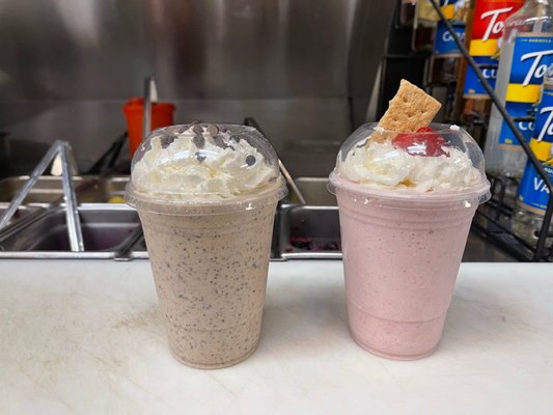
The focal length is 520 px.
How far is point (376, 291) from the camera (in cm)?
34.3
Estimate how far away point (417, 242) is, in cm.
31.9
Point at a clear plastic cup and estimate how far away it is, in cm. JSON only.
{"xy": [209, 234], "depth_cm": 30.6}
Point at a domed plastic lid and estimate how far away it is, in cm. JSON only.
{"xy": [412, 163], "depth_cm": 31.4}
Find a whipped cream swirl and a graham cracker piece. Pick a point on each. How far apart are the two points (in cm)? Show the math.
Whipped cream swirl: at (200, 165), depth ≈ 30.7 cm
Graham cracker piece: at (408, 111), depth ≈ 33.6 cm
Offset in the image plane ≈ 13.4 cm
Depth offset = 33.6 − 30.7 = 2.9 cm
Total distance = √(offset in the image plane² + depth offset²) = √(13.4² + 2.9²) = 13.7 cm
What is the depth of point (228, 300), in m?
0.329
